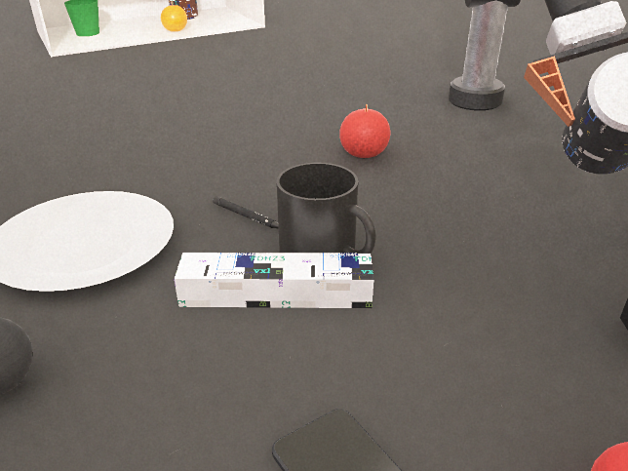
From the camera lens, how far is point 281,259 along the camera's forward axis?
57.9 centimetres

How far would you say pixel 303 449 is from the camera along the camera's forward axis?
1.386 feet

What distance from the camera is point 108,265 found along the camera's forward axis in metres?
0.623

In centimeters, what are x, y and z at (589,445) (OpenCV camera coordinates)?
(20.8, 15.9, 43.8)

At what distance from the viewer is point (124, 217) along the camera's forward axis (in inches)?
27.99

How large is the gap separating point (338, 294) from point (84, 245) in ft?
1.022

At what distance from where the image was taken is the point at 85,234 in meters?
0.681

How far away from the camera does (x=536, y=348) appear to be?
52.5 centimetres

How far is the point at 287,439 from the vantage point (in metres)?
0.430

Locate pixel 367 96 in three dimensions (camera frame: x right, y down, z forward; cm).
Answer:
(9.9, -26.1, 109.5)

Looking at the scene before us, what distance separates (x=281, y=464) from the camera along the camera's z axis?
0.413 metres

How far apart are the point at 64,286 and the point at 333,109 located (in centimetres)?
60.6

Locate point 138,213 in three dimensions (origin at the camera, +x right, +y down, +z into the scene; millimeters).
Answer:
(-218, -28, 711)

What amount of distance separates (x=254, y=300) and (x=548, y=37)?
39.0 centimetres

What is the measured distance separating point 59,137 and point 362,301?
2.096 feet

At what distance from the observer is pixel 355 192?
0.598m
